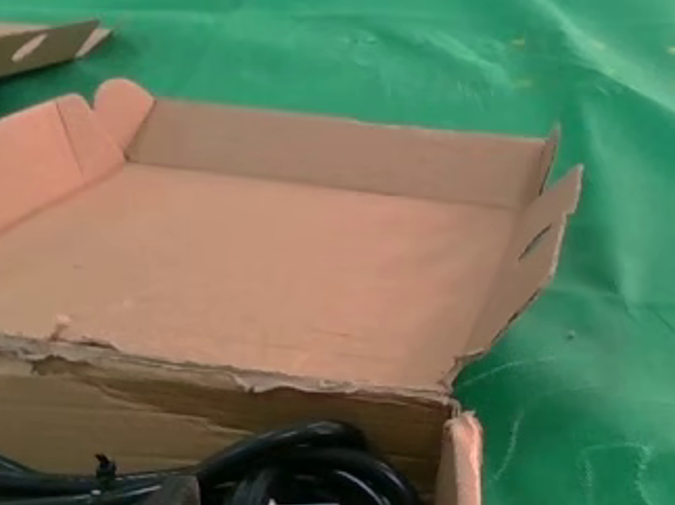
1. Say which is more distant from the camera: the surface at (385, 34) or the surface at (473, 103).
surface at (385, 34)
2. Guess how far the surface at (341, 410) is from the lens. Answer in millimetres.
275
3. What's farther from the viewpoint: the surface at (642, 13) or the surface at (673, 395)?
surface at (642, 13)
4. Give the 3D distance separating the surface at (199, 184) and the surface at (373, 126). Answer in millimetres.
96
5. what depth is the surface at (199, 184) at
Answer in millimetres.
444
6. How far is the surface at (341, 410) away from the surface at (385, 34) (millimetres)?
380
